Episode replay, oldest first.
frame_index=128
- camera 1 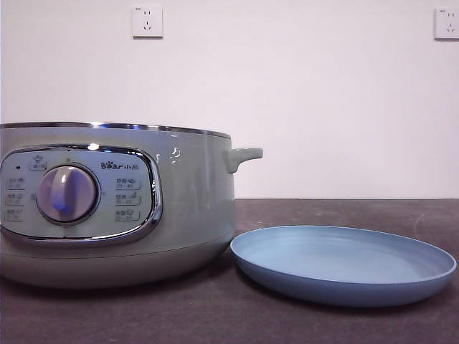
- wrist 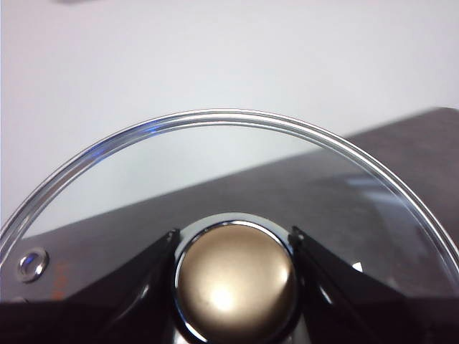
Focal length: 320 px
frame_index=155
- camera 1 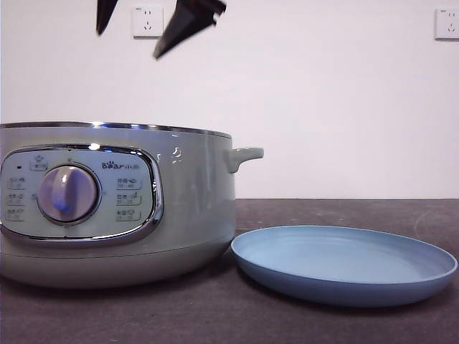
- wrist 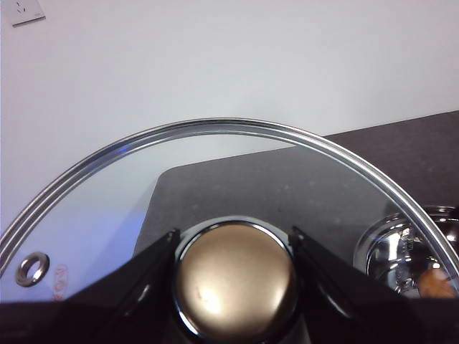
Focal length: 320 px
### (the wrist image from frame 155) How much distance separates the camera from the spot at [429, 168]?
Roughly 73 cm from the viewpoint.

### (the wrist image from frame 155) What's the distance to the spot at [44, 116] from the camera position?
It's about 88 cm away.

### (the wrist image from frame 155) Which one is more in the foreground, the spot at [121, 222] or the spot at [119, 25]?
That's the spot at [119, 25].

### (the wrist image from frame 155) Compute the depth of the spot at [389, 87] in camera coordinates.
Its depth is about 87 cm.

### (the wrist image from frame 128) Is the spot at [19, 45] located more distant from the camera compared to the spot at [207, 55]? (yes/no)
No

